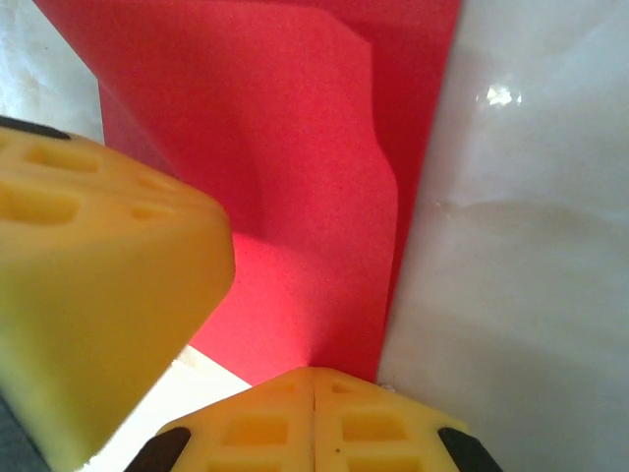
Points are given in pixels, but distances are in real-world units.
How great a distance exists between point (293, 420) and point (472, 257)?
4.1cm

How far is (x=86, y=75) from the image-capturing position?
0.364ft

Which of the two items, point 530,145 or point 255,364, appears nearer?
point 530,145

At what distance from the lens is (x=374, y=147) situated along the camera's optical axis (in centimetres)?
6.7

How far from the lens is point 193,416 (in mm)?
68

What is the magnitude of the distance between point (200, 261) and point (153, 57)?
5.8cm

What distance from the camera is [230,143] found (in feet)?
0.282

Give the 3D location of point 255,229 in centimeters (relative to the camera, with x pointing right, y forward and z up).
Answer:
(-1.4, 9.0, 0.2)

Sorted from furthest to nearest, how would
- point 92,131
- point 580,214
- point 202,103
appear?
point 92,131 > point 202,103 > point 580,214

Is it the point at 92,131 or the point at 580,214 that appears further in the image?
the point at 92,131

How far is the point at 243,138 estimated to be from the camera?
0.084 meters

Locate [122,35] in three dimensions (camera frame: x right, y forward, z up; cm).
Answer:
(-4.8, 9.5, 5.1)

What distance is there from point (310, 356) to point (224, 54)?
70 mm

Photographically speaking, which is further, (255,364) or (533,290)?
(255,364)

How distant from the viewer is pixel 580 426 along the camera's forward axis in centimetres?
6.2

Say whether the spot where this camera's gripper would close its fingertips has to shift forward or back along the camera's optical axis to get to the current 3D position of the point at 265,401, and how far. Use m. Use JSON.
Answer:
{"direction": "back", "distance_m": 0.020}

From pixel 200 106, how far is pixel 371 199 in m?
0.046

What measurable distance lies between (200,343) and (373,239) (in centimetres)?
7.3

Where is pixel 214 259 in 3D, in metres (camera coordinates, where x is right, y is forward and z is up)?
(-0.017, 0.067, -0.003)

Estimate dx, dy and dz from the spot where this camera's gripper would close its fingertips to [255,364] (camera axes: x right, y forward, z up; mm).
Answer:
(-17, 12, 1)

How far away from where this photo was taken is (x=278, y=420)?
0.070 m

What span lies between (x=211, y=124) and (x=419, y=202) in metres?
0.050

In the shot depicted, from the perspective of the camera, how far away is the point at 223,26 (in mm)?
77

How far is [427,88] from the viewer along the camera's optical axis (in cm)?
6.0

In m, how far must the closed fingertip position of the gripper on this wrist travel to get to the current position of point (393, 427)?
0.027

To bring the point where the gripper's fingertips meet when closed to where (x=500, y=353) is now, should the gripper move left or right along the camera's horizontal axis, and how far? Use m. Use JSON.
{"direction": "right", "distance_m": 0.032}

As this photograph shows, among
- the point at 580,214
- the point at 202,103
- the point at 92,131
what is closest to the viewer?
the point at 580,214
